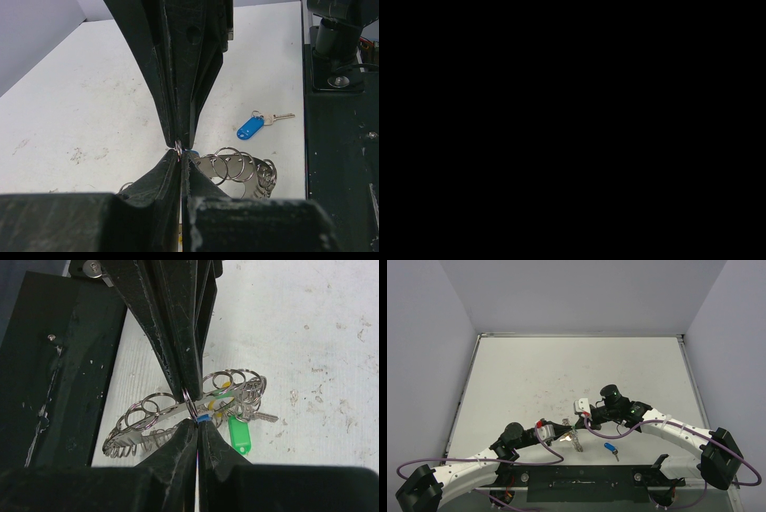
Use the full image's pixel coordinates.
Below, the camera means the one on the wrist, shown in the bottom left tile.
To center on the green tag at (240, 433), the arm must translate right.
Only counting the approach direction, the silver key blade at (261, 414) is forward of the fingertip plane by 9 cm.
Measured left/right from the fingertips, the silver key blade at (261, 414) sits 8 cm right.
